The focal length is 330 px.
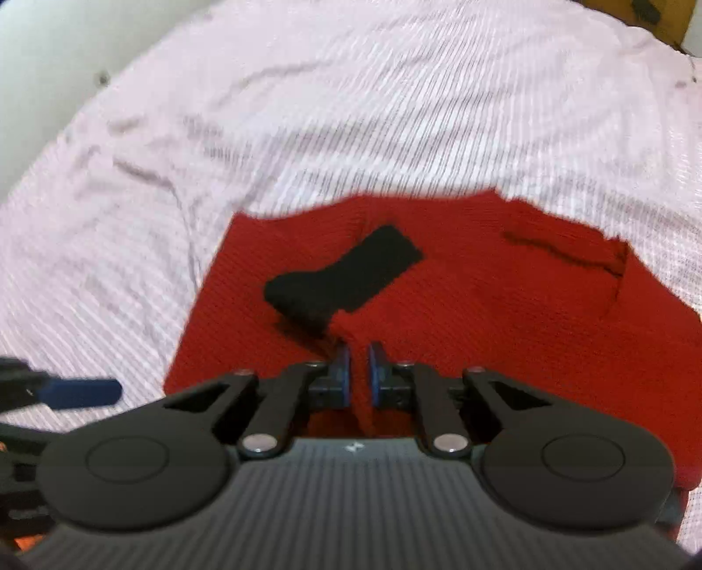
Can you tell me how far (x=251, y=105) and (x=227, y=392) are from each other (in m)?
0.423

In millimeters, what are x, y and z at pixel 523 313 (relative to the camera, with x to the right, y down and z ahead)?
(115, 18, 206)

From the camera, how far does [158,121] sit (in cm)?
39.4

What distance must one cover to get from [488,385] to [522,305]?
0.486 ft

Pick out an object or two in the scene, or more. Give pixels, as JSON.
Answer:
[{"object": "red sweater", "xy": [483, 307]}]

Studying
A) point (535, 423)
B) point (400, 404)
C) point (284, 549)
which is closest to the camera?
point (284, 549)

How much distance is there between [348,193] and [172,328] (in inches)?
7.61

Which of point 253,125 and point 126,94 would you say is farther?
point 126,94

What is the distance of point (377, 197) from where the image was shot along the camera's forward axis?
261mm

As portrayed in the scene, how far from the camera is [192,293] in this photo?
9.92 inches

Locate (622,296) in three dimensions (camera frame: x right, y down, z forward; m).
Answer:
(0.218, 0.008, 0.204)

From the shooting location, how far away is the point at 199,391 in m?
0.080

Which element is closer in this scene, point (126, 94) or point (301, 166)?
point (301, 166)

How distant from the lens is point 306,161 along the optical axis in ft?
1.017

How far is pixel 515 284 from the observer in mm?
220

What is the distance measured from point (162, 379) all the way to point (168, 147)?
11.97 inches

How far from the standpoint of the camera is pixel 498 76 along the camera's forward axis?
350mm

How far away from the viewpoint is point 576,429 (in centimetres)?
5.6
